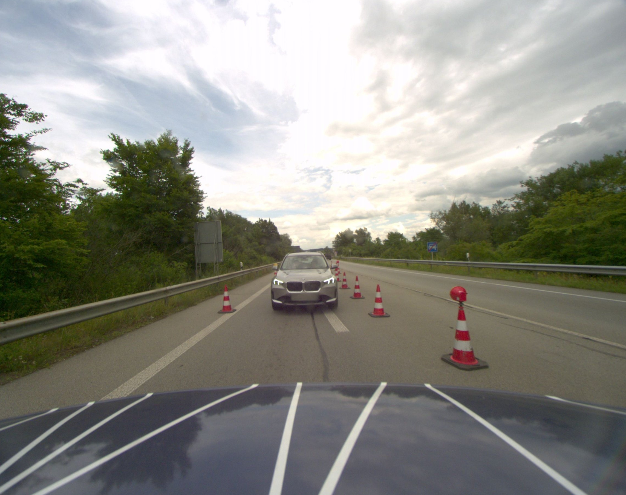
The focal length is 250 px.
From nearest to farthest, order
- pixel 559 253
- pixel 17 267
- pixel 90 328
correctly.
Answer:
pixel 90 328 < pixel 17 267 < pixel 559 253

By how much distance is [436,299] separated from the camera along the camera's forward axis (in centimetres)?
854

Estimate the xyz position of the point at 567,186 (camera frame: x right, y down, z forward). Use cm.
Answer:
(5266, -1257, 5544)

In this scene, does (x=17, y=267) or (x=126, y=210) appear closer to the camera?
(x=17, y=267)

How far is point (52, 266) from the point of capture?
558 centimetres

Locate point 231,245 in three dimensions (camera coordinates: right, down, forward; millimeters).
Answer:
(-8810, -211, 26248)

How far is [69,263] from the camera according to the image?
602 cm

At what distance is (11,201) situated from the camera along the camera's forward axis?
19.0 feet

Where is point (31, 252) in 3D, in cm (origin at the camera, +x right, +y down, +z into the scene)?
(-679, 13, 562)

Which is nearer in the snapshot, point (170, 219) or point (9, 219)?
point (9, 219)

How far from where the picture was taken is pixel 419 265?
78.7 feet

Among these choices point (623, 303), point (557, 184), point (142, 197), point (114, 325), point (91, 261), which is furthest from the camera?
point (557, 184)

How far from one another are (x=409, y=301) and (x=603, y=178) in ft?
59.8

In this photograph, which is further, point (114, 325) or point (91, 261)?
point (91, 261)

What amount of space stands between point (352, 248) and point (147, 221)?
218 feet

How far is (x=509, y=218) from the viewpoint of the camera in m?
56.7

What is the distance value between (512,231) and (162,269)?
6391 centimetres

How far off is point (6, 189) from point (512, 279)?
58.7 feet

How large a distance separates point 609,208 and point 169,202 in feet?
78.8

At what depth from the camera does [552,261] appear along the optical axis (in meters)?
14.8

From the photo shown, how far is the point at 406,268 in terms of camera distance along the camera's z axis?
22243 mm

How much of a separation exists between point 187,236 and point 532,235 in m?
22.0

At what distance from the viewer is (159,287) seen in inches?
390
